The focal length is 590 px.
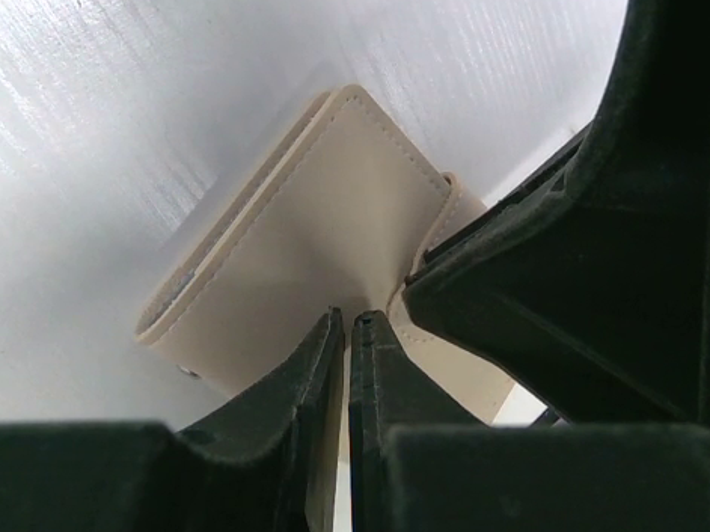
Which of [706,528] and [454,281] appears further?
[454,281]

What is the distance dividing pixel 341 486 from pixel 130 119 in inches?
4.71

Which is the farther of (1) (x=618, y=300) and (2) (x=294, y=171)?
(2) (x=294, y=171)

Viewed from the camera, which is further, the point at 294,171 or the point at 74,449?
the point at 294,171

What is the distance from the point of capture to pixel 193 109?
0.134m

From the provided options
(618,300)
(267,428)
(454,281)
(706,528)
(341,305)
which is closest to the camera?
(706,528)

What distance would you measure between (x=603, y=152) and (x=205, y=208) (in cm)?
9.6

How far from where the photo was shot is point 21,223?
4.84 inches

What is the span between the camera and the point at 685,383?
96 millimetres

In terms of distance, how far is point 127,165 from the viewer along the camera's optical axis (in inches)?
5.12

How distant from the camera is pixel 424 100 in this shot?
0.537 ft

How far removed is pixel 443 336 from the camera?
14.9cm

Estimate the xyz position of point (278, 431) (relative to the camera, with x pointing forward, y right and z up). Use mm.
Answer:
(77, -10, -21)

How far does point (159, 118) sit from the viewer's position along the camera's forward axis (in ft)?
0.430

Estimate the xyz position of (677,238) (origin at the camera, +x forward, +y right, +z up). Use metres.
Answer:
(0.078, 0.044, 0.004)

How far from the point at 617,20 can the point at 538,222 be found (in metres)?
0.138

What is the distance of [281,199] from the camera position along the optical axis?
0.137 m

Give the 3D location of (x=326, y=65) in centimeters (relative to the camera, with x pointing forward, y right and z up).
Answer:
(14.7, -0.7, 5.0)

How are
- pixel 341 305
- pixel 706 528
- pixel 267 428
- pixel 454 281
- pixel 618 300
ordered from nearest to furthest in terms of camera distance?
pixel 706 528
pixel 267 428
pixel 618 300
pixel 454 281
pixel 341 305

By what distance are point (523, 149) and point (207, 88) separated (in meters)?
0.102

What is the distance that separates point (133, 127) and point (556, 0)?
13.3 cm

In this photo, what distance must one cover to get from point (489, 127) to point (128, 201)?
0.345 ft

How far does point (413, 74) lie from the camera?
160 mm
